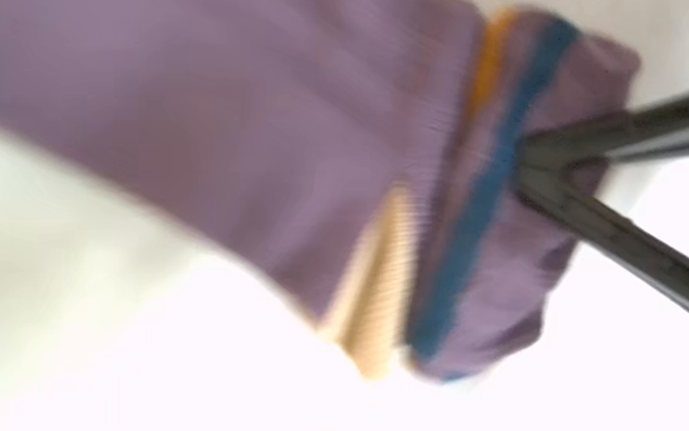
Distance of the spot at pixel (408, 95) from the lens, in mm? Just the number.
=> 153
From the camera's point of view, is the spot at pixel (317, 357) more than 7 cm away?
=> yes
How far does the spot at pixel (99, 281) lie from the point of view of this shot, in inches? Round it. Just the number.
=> 6
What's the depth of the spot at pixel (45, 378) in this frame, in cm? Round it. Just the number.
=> 15
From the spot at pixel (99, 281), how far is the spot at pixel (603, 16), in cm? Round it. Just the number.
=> 18
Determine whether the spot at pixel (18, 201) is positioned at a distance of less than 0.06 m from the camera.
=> no
